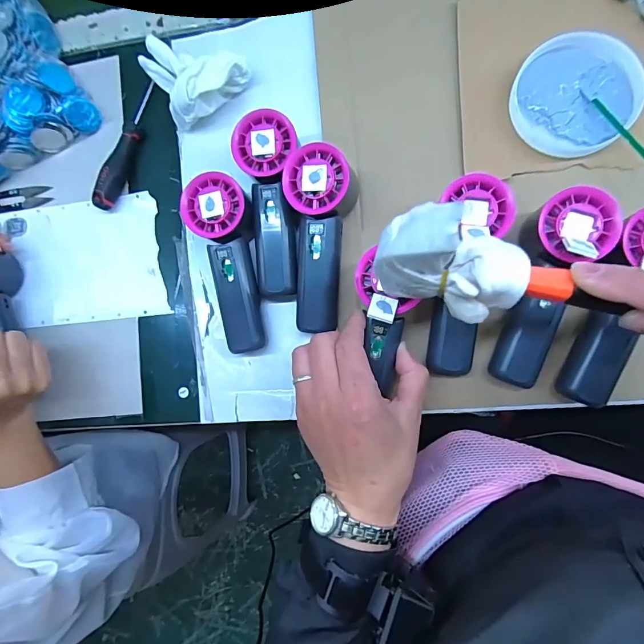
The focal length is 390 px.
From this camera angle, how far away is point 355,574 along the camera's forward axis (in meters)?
0.275

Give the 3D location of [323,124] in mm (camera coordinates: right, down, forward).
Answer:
(2, -190, 377)

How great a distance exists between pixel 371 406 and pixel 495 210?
0.588ft

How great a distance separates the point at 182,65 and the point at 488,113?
0.942 ft

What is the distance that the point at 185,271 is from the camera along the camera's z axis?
0.395 m

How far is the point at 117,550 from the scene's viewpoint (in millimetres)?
423

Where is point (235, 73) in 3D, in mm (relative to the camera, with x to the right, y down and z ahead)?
(-81, -232, 365)

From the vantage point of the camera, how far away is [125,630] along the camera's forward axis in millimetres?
1116

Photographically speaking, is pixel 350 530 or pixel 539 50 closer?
pixel 350 530

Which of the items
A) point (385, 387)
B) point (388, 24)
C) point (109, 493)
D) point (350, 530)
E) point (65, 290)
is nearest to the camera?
point (350, 530)

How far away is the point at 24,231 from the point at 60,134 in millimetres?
111

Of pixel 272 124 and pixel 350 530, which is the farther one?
pixel 272 124

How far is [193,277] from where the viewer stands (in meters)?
0.393

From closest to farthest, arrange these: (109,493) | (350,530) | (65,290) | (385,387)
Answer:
1. (350,530)
2. (385,387)
3. (65,290)
4. (109,493)

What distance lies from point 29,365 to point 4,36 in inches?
13.13

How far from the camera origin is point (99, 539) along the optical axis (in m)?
0.393

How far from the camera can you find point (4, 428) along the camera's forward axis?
34.3cm

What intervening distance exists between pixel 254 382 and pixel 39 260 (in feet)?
0.894

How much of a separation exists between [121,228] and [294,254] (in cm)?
19.6

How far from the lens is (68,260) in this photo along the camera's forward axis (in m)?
0.413

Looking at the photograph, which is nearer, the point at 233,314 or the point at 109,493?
the point at 233,314

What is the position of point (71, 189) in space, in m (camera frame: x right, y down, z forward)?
(-0.269, -0.142, 0.420)

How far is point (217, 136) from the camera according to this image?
403mm
